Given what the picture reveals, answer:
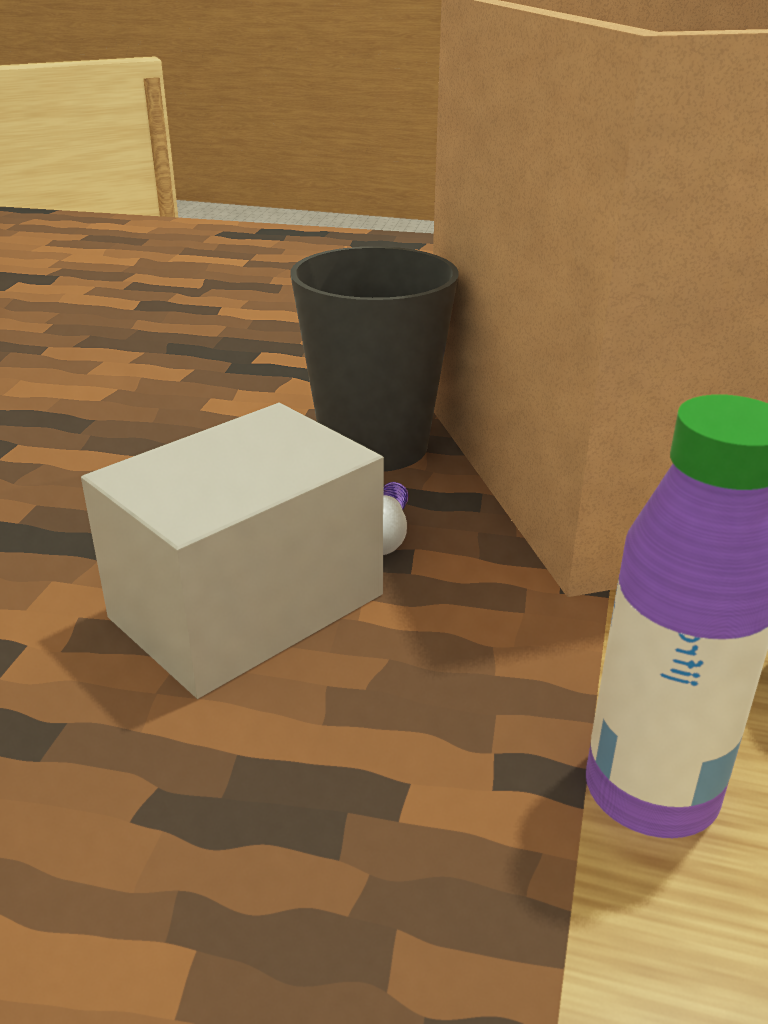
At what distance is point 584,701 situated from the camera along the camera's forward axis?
35.7cm

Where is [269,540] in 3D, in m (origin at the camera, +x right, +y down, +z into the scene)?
(-0.042, 0.011, 0.349)

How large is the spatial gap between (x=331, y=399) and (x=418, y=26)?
11.449 feet

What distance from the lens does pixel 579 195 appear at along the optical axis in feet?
1.147

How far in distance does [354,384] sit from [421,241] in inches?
17.23

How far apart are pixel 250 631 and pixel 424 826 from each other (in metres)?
0.102

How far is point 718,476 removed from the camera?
0.242 metres

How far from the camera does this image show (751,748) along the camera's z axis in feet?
1.105

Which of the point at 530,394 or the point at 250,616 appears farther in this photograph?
the point at 530,394

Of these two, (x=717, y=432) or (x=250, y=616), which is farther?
(x=250, y=616)

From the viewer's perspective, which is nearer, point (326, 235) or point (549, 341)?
point (549, 341)

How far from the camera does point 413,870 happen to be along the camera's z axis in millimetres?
293

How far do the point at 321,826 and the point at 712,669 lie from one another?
134mm

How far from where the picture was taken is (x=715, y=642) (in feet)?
0.853

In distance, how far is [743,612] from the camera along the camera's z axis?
25.5 centimetres

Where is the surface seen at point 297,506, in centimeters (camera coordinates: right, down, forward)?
(-3.2, -0.2, 35.2)

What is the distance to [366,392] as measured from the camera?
18.59 inches
